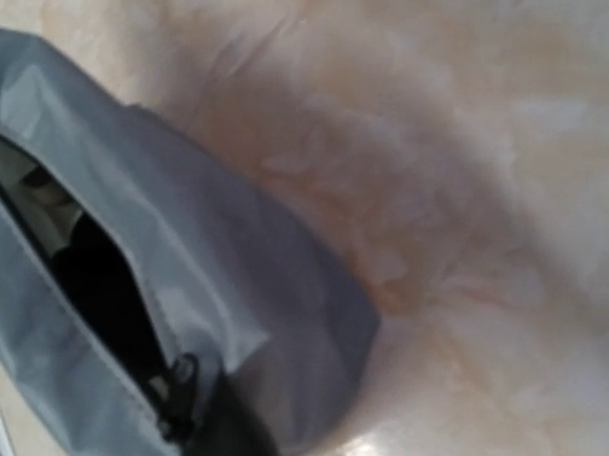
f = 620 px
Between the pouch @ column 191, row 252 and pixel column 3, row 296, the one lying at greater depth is pixel column 3, row 296.
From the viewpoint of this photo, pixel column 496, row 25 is 197 mm away.
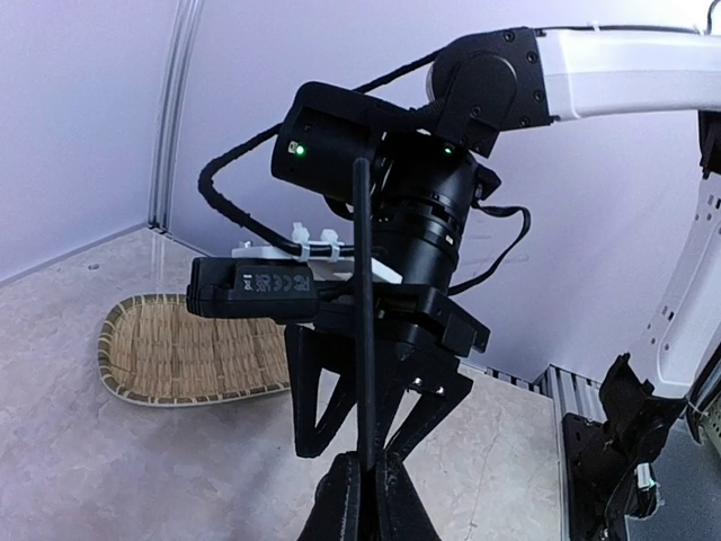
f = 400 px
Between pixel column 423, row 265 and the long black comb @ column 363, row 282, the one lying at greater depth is pixel column 423, row 265.
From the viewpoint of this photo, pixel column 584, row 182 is 460 mm away.
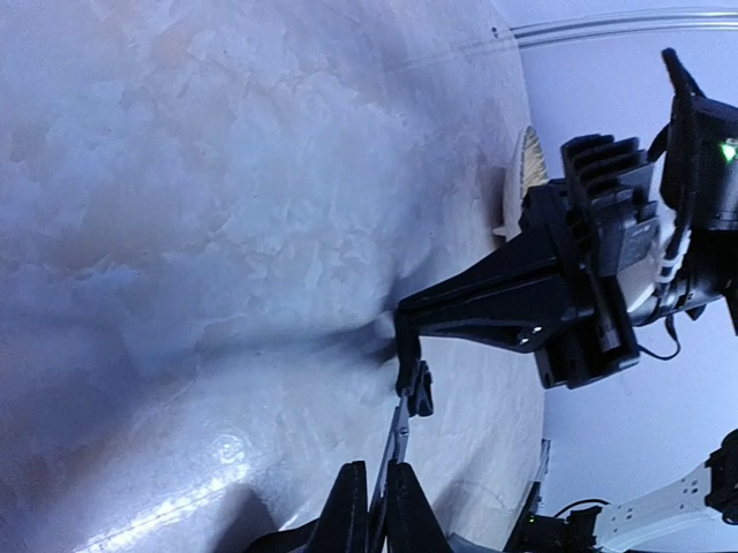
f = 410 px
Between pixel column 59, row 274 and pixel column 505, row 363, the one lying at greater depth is pixel column 505, row 363.
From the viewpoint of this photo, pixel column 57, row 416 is 73 mm away.
